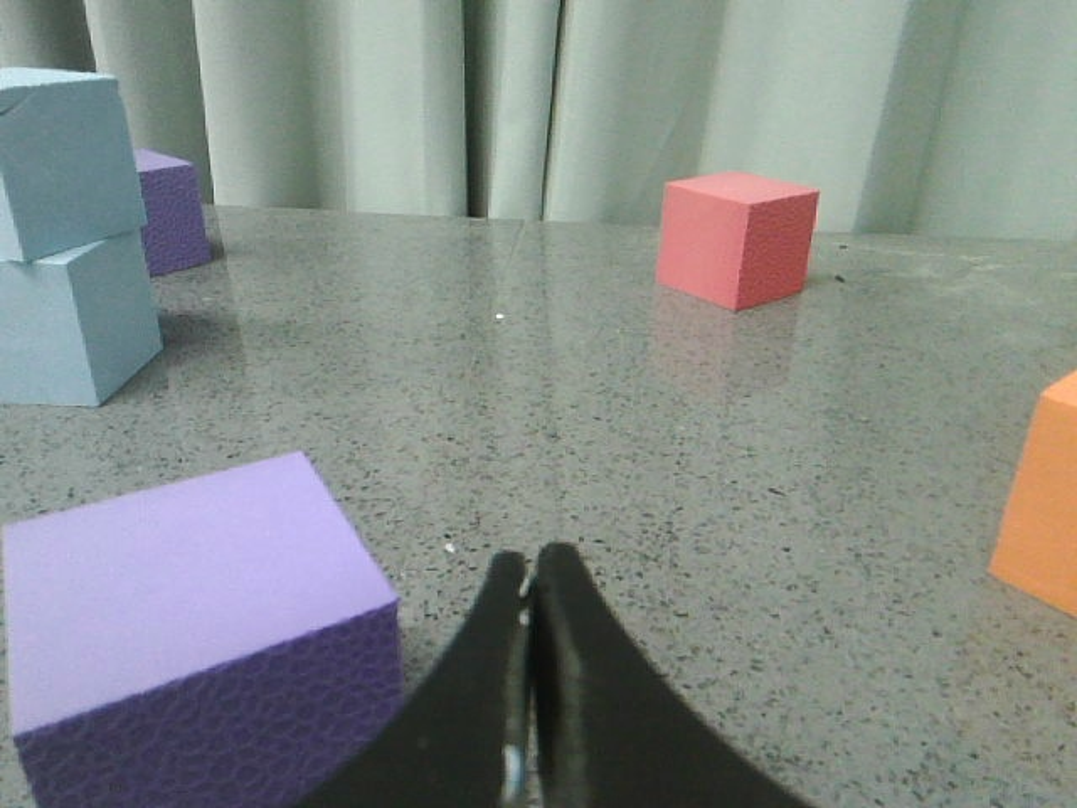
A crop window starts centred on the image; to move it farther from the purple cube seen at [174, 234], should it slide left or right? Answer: right
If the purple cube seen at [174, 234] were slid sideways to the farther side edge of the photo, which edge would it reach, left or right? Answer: right
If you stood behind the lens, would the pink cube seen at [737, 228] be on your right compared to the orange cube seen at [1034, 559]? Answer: no
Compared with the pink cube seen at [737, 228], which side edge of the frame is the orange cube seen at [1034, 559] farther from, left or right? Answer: left
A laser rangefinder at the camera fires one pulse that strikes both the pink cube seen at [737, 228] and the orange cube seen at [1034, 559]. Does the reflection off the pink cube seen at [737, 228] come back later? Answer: yes
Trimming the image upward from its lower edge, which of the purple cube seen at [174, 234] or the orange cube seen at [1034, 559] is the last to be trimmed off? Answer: the purple cube
